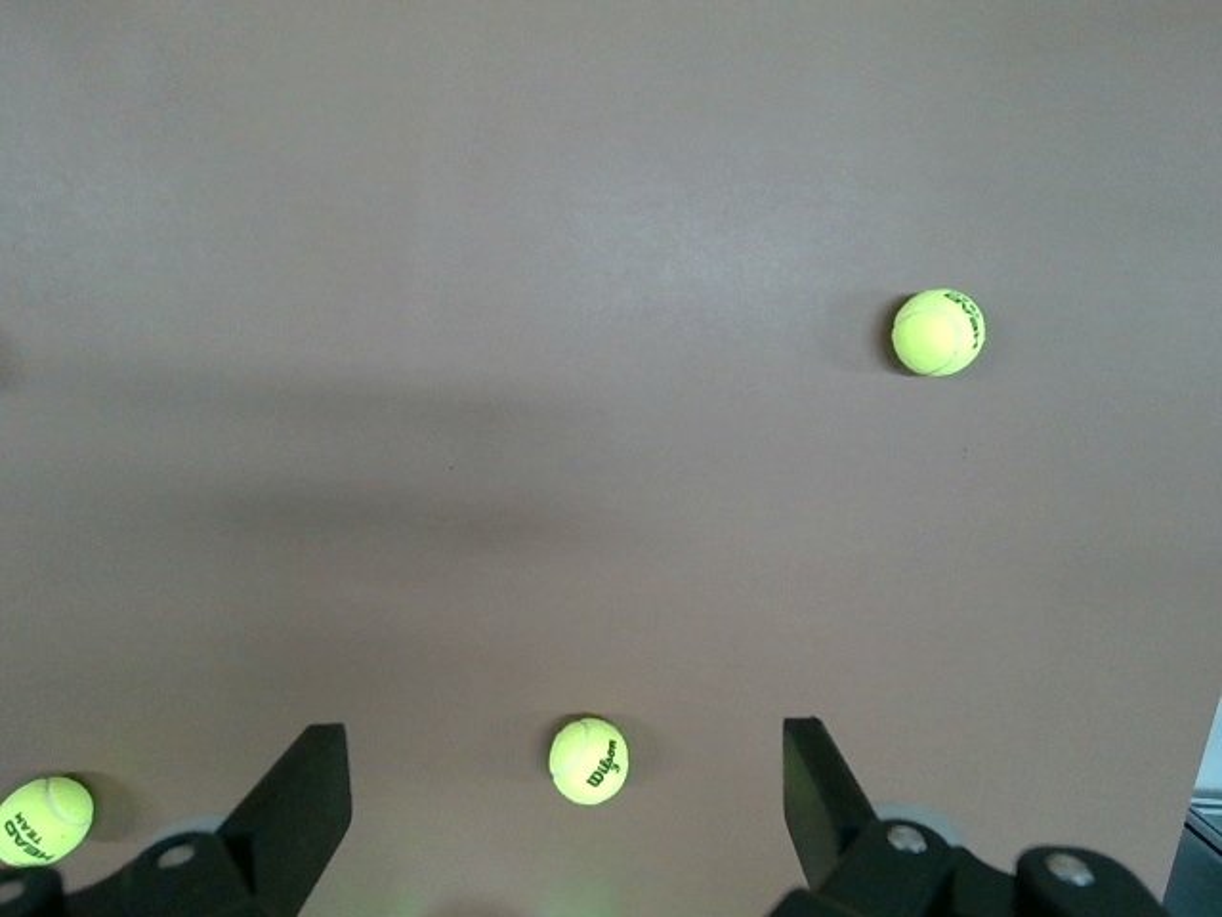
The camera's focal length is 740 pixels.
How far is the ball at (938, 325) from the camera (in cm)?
55.9
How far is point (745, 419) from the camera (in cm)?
61.5
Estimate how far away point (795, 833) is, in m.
0.144
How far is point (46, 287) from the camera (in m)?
0.565
